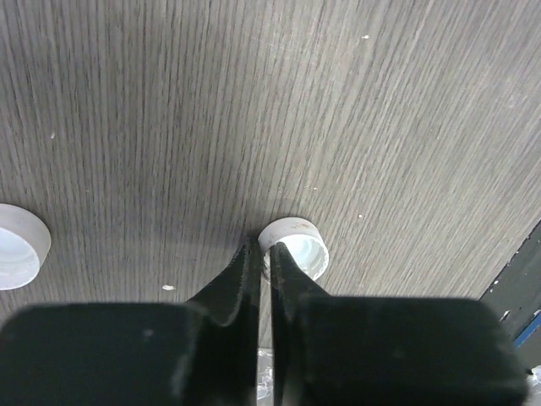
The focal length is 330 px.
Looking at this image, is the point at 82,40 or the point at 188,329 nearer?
the point at 188,329

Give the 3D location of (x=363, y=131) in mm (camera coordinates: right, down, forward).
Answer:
(37, -29, 131)

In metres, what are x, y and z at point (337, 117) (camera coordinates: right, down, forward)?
(0.025, -0.033, 0.126)

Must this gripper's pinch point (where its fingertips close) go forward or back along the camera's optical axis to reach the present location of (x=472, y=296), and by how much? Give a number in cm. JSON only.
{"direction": "forward", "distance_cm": 5.7}

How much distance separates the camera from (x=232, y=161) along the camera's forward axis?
12.8cm

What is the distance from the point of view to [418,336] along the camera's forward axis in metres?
0.033

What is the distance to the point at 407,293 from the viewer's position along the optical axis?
0.634 feet

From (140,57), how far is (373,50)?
7.7 cm

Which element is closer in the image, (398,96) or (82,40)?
(82,40)

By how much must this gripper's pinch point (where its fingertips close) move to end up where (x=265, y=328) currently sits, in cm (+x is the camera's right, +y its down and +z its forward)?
(0.0, 5.2, 3.8)

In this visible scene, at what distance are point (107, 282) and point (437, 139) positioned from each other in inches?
6.21

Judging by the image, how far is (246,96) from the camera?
11.6cm

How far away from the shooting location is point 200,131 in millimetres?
119

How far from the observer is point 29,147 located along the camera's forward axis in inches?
4.40

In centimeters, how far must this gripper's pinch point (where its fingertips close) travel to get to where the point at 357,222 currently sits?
4.5

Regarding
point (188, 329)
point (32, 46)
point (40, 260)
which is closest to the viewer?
point (188, 329)

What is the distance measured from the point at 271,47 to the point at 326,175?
0.181 ft

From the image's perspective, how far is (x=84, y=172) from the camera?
0.394 ft

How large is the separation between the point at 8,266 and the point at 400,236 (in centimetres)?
16.7

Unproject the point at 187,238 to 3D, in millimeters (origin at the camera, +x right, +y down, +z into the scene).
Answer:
(-36, 14, 144)

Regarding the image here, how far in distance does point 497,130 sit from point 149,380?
16.4cm

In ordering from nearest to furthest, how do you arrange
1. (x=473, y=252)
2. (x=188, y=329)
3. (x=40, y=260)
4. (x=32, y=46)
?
(x=188, y=329) → (x=32, y=46) → (x=40, y=260) → (x=473, y=252)

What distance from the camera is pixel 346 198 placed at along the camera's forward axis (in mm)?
148

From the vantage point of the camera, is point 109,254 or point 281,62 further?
point 109,254

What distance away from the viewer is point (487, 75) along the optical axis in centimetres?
12.7

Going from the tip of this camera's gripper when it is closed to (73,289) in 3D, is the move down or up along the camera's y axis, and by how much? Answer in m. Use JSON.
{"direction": "down", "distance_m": 0.020}

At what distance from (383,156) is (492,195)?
69 millimetres
